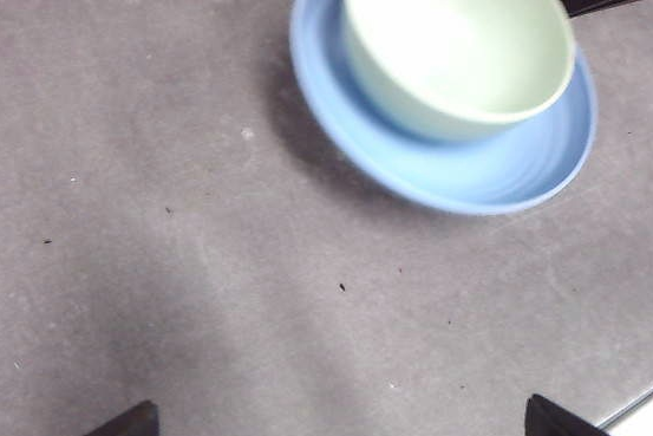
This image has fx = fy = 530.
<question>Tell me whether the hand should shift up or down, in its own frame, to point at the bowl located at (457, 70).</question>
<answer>up</answer>
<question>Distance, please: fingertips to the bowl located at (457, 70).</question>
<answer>34.8 centimeters</answer>
